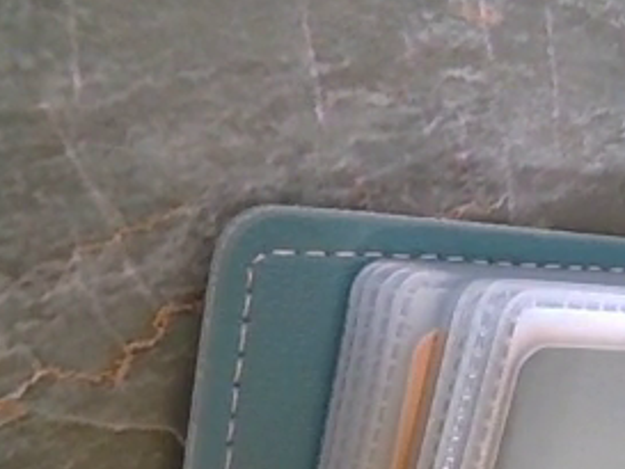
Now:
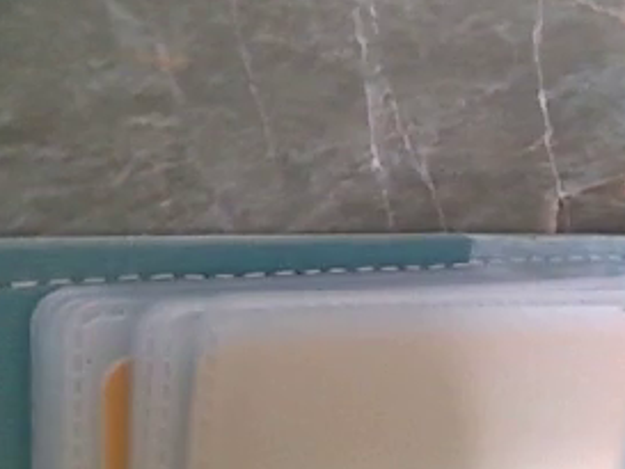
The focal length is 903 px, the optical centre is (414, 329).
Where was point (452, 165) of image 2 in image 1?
out of view
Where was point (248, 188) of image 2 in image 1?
[532, 145]
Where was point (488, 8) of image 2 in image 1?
out of view
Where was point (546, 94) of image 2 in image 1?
out of view
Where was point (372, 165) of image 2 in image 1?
out of view
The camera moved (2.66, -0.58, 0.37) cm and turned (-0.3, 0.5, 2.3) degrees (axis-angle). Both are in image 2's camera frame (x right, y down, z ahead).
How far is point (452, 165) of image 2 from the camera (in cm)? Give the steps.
Match in image 1: out of view, so can't triangulate
Depth ≈ 9.9 cm
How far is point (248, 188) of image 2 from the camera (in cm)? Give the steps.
Match in image 1: (532, 145)
Lens distortion: small
Corrected for the turn = (532, 145) rotated by (0.3, -0.5, -2.3) degrees = (517, 136)
Disparity in x = 517 - 248 = 269 px
Pixels from centre = 517 - 414 = 103 px
Depth = (focal length · move right - pixels from centre · move ahead) / disparity = (903 · 2.66 - 103 · 0.37) / 269 = (2401.98 - 38.11) / 269 = 2363.87 / 269 = 8.8 cm
